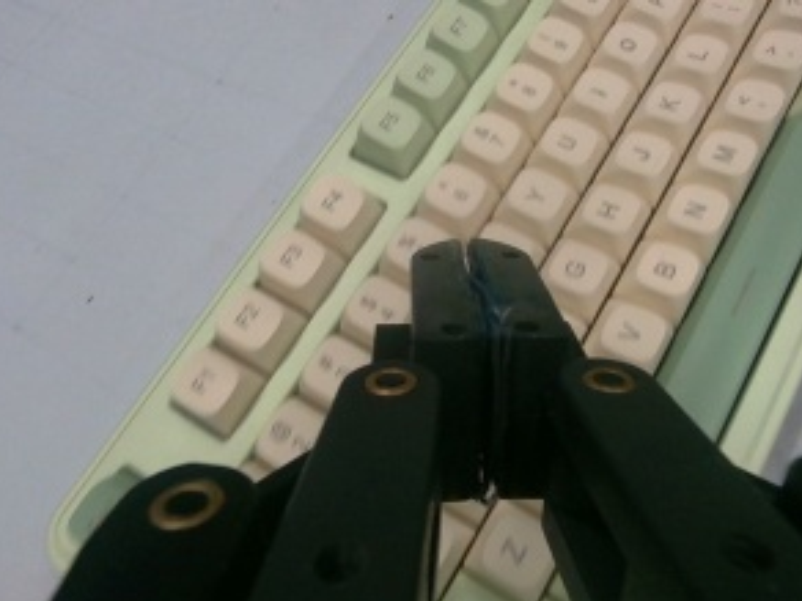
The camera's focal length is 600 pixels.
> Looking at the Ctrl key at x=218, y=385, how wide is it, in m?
0.019 meters
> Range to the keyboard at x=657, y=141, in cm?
15.8 centimeters
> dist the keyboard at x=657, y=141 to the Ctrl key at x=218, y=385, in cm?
12.9 centimeters
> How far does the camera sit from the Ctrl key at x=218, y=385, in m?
0.145 meters
